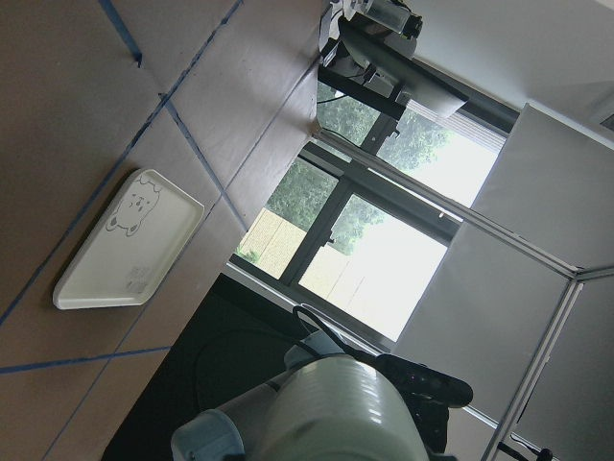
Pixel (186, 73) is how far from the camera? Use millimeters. 582 mm.
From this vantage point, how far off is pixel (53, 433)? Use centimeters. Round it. 81 cm.
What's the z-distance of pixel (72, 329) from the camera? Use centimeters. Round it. 67 cm.
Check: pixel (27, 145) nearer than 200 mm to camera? No.
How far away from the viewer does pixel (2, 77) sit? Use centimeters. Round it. 35 cm.
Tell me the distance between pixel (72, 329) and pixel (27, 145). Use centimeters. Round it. 36 cm.
